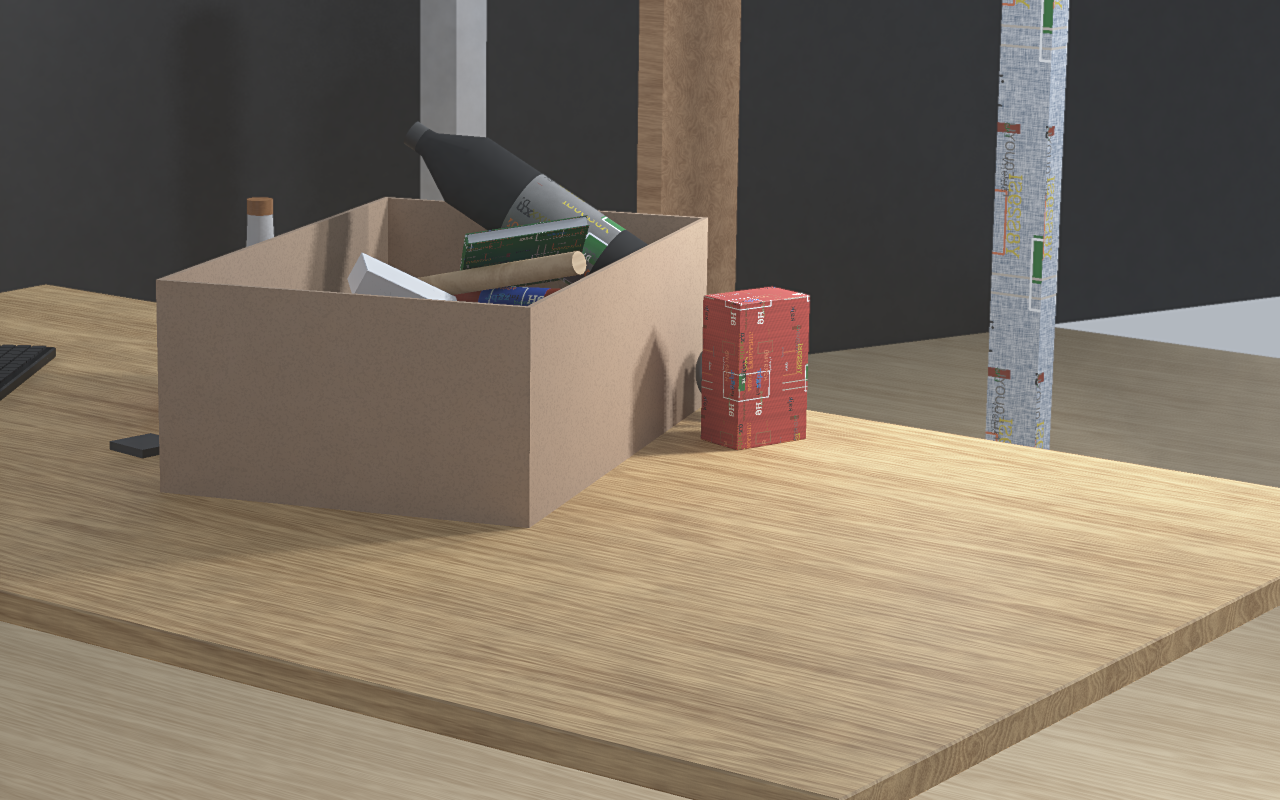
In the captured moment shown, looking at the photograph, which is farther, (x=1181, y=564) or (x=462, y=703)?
(x=1181, y=564)

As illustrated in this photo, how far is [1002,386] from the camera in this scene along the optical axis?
16.123ft

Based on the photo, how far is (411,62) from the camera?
6.863 m

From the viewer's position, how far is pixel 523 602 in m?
2.734

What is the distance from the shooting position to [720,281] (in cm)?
583.0

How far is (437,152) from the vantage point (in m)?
3.445

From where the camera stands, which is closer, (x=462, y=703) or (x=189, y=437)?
(x=462, y=703)

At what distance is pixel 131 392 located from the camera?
11.706ft

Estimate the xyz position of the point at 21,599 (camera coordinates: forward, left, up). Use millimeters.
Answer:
(2735, 555, -179)

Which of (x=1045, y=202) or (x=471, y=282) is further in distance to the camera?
(x=1045, y=202)

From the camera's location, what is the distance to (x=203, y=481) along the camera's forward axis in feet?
10.136

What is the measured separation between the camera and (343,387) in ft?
9.908

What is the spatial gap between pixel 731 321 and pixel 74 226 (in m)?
3.454

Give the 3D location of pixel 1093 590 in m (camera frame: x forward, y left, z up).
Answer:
(2.798, -0.417, -0.175)

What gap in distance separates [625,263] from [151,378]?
72.2 cm

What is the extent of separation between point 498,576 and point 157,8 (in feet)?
12.858

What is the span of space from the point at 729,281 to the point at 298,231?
2.544 m
